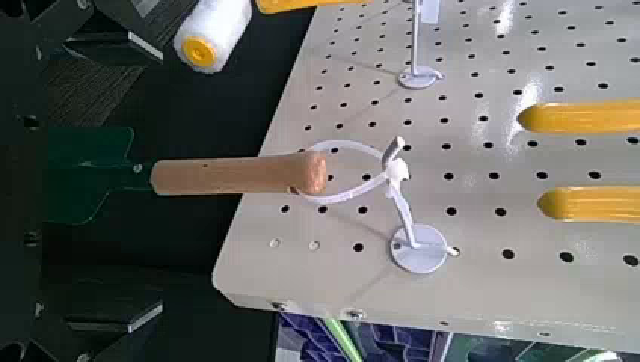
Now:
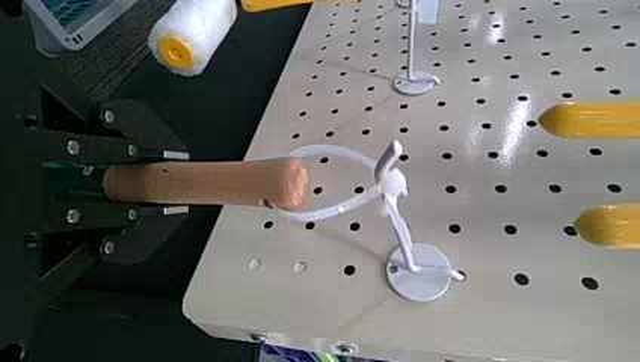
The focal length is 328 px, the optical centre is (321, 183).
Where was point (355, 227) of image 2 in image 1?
[363, 210]
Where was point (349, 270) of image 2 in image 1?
[358, 248]
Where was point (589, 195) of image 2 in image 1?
[571, 181]
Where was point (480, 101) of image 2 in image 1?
[478, 95]
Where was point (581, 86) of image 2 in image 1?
[572, 80]
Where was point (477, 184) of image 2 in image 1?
[473, 172]
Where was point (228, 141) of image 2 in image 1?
[244, 133]
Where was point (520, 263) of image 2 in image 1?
[507, 240]
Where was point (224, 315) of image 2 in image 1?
[249, 287]
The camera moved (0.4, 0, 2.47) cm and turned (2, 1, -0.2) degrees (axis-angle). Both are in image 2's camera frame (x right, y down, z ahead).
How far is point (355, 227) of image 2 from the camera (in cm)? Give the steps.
In image 1: (363, 210)
Lens distortion: small
Corrected for the turn = (363, 210) rotated by (-2, -1, 0.2) degrees = (357, 222)
Parallax in y = 222 - 227 = -5 px, too small to triangulate
Depth by eye ≈ 20.3 cm
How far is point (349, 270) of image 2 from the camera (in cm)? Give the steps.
In image 1: (358, 248)
Lens distortion: small
Corrected for the turn = (358, 248) rotated by (-2, -1, 0.2) degrees = (352, 260)
Parallax in y = 260 - 270 = -10 px
Pixels from centre = 260 - 183 = 77 px
Depth = (focal length · move down - pixels from centre · move ahead) / parallax = (328 · 0 - 77 · 2.47) / (-10) = (0 - 190.19) / (-10) = -190.19 / (-10) = 19.0 cm
